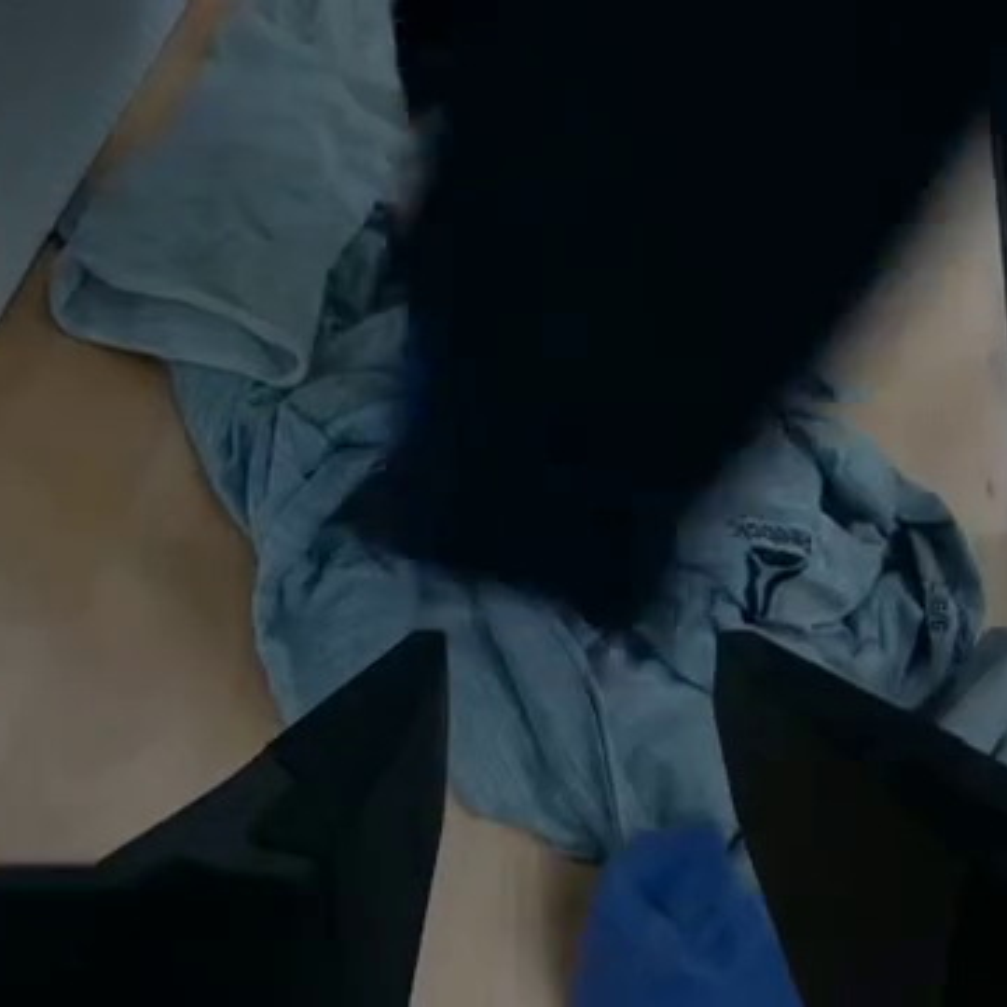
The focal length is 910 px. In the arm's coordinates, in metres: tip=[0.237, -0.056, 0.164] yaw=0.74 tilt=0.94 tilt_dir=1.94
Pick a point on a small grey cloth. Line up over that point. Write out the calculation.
Small grey cloth: pixel (222, 219)
Going straight down, the gripper lands at: (262, 856)
Offset right in the image: about -0.044 m
Offset up in the image: about 0.193 m
Image right, in the arm's axes = (cos(yaw), sin(yaw)) = (cos(0.74), sin(0.74)) = (0.738, 0.674)
Image up, in the arm's axes = (-sin(yaw), cos(yaw)) = (-0.674, 0.738)
Move = offset right * image right + offset up * image up = -0.044 * (0.738, 0.674) + 0.193 * (-0.674, 0.738) = (-0.163, 0.113) m
Goal = tip + move = (0.237, -0.056) + (-0.163, 0.113) = (0.074, 0.057) m
Distance to move = sqrt((-0.163)^2 + 0.113^2) = 0.198 m
Already lined up (within 0.02 m)? 0.198 >= 0.02, so no
